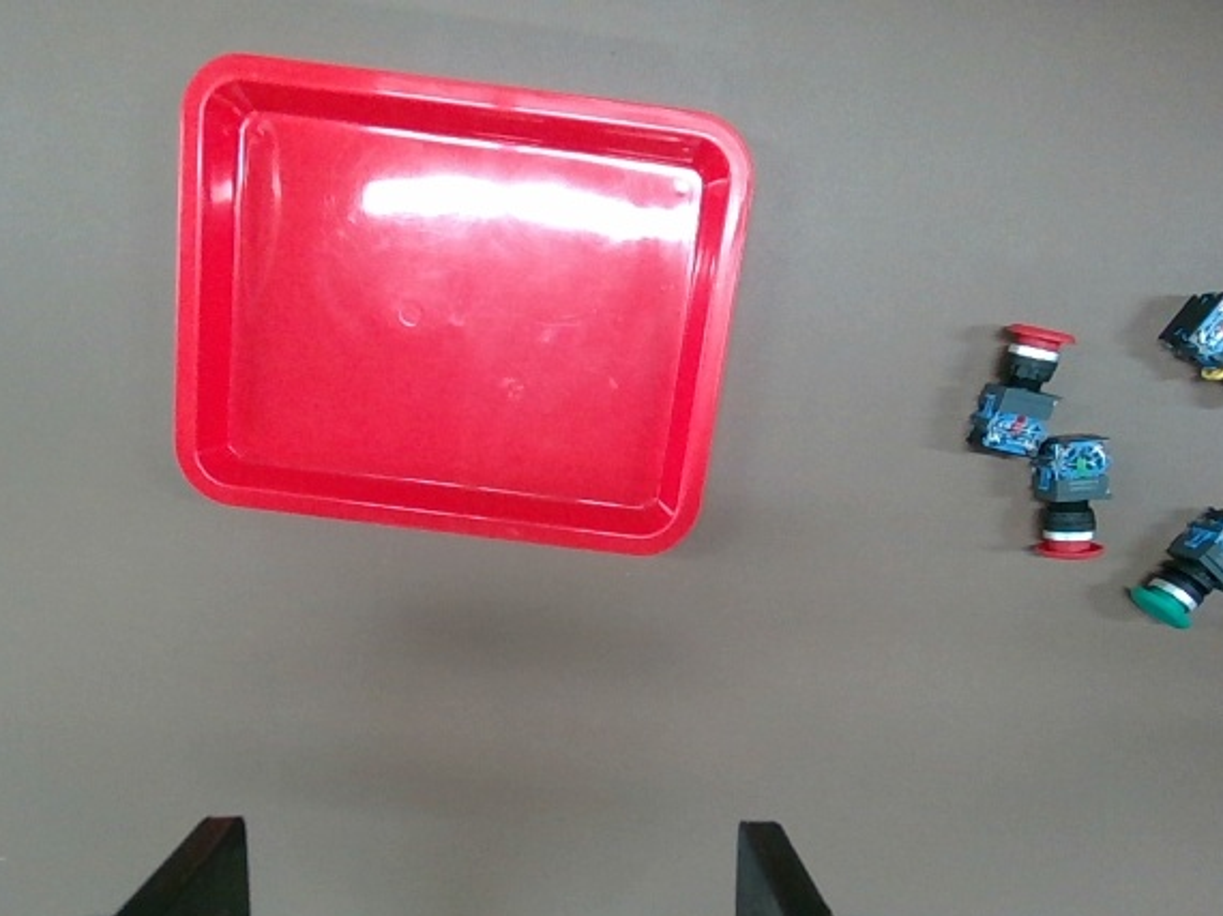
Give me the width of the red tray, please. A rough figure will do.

33 cm

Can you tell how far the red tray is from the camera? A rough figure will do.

52 cm

